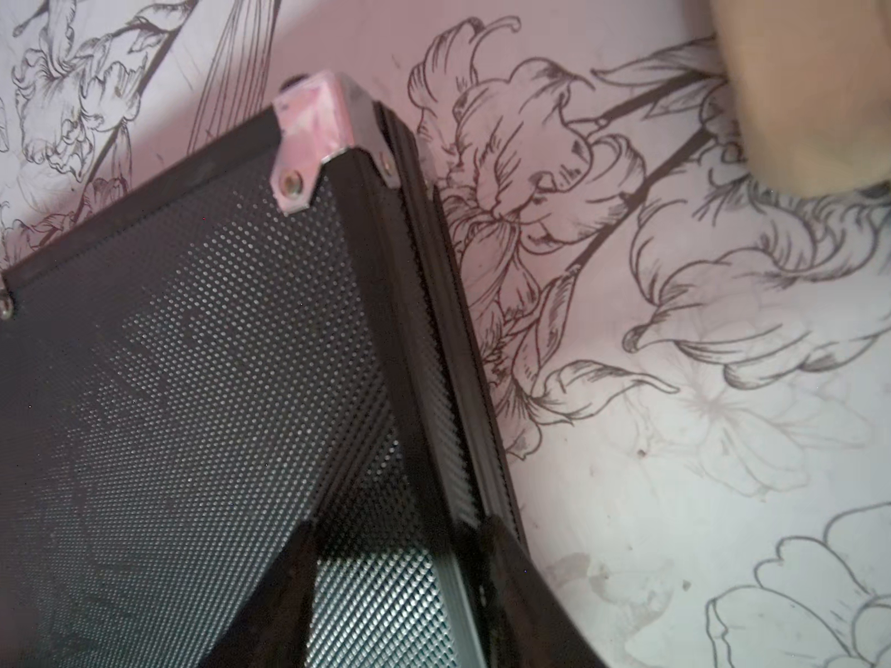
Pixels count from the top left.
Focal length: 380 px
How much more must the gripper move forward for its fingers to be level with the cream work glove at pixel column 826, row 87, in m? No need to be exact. That'd be 0.03 meters.
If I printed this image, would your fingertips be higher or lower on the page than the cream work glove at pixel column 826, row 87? In the image, the fingertips appear lower than the cream work glove at pixel column 826, row 87.
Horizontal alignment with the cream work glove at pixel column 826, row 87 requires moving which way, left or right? I'd say right.
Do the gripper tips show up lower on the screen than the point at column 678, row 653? No.
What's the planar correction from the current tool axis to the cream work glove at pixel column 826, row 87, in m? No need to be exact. It's 0.09 meters to the right and 0.10 meters up.
